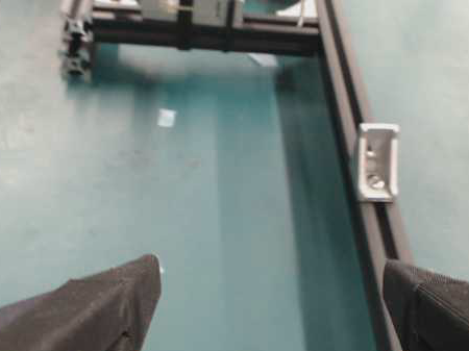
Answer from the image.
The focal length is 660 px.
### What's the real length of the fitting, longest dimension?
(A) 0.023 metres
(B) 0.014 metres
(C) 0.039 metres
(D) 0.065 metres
(C)

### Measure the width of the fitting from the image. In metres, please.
0.021 metres

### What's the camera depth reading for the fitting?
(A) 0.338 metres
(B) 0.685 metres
(A)

